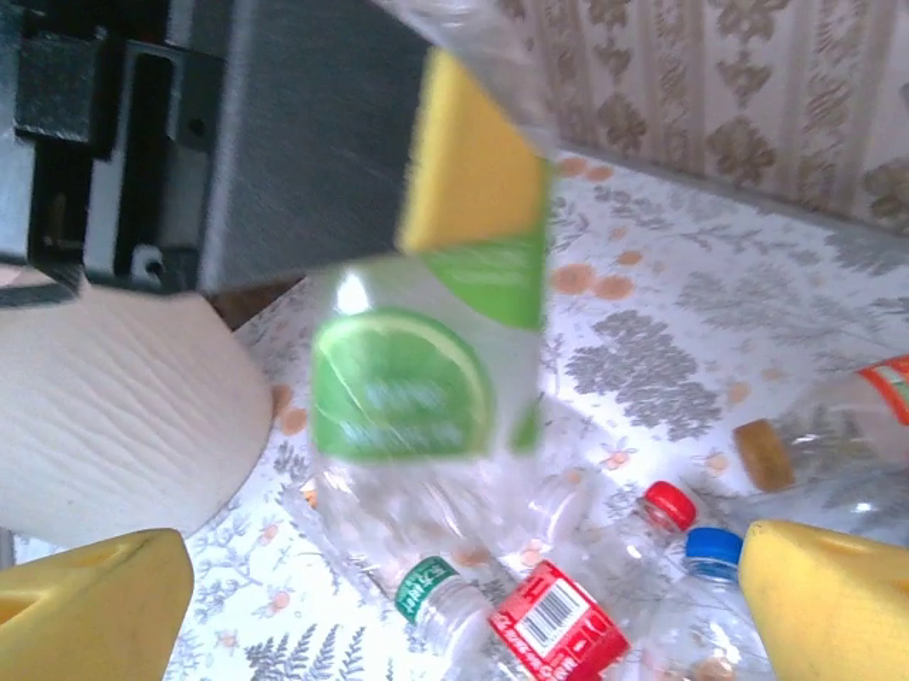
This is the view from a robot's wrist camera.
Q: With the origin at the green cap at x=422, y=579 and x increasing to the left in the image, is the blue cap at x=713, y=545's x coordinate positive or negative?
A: Negative
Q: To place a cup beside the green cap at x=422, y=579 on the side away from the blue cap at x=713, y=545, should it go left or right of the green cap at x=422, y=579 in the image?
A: Left
